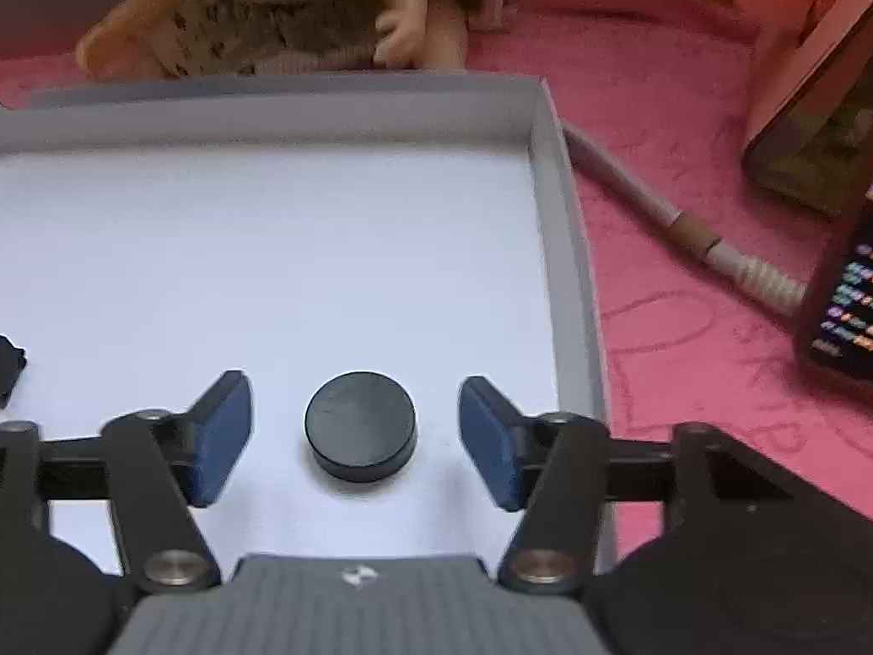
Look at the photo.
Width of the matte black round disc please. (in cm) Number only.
3.4
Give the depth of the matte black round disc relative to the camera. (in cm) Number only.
18.1
